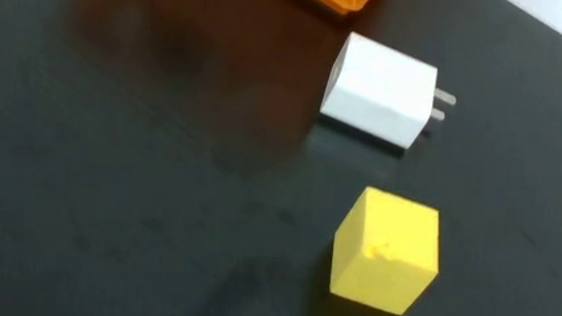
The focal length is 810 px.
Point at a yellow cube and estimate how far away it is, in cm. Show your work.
Position in the image: (386, 248)
Endpoints: (368, 307), (404, 199)
Span in pixels = √((404 − 368)² + (307 − 199)²) = 114 px
Physical span ≈ 5.1 cm
Distance from the camera = focal length × physical span ÷ span in pixels = 810 × 5.1 ÷ 114 = 36.2 cm
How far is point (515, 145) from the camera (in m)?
0.479
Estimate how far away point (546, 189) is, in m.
0.462
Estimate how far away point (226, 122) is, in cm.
40.7
